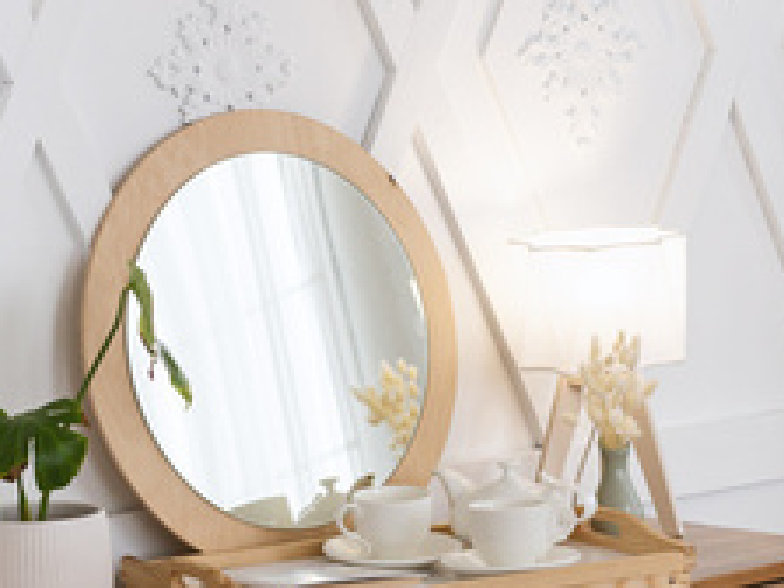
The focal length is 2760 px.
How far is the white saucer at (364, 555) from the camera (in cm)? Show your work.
Edges: (322, 550), (459, 550)
Physical size ≈ 14.6 cm
Apparent size = 459 - 322 = 137 px
Depth = focal length · physical size / apparent size = 2760 · 14.6 / 137 = 294.1 cm
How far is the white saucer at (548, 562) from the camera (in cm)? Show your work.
Edges: (437, 563), (583, 557)
Physical size ≈ 15.4 cm
Apparent size = √((583 - 437)² + (563 - 557)²) = 146 px
Depth = focal length · physical size / apparent size = 2760 · 15.4 / 146 = 291.1 cm
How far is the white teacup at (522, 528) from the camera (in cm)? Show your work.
Edges: (457, 532), (571, 532)
Physical size ≈ 12.0 cm
Apparent size = 571 - 457 = 114 px
Depth = focal length · physical size / apparent size = 2760 · 12.0 / 114 = 290.5 cm
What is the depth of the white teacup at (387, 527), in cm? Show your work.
Edges: (343, 523), (431, 523)
Physical size ≈ 9.3 cm
Apparent size = 431 - 343 = 88 px
Depth = focal length · physical size / apparent size = 2760 · 9.3 / 88 = 291.7 cm
